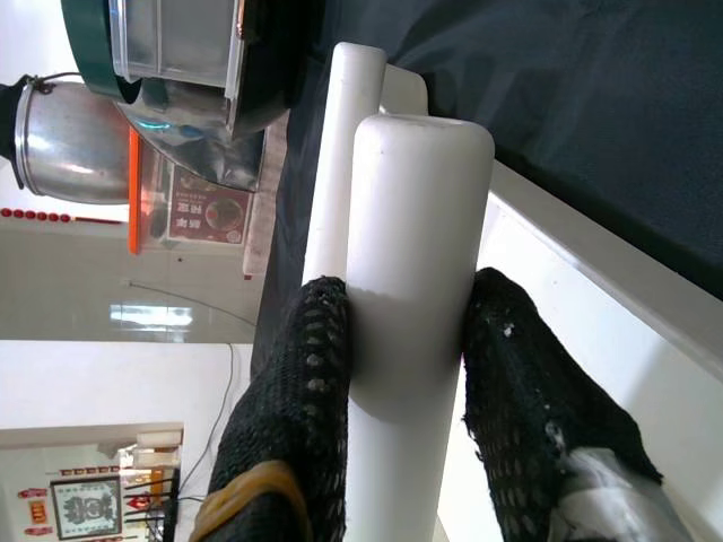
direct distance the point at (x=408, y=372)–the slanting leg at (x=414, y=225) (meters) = 0.029
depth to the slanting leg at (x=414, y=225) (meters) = 0.081
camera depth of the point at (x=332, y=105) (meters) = 0.218
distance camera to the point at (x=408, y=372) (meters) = 0.089
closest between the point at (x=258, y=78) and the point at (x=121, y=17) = point at (x=121, y=17)
